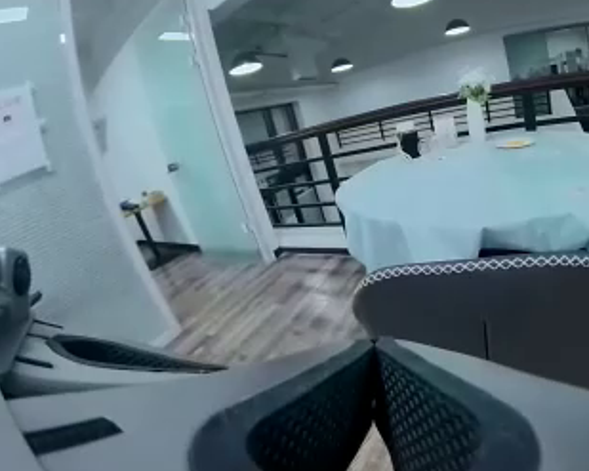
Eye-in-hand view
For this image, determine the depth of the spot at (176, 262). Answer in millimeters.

3420 mm

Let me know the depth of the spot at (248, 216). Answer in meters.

2.400 m

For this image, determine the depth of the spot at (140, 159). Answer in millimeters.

3231 mm

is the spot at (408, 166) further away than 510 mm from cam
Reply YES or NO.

YES

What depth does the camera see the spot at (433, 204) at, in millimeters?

591 mm

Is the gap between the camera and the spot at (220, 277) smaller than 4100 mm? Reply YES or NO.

YES

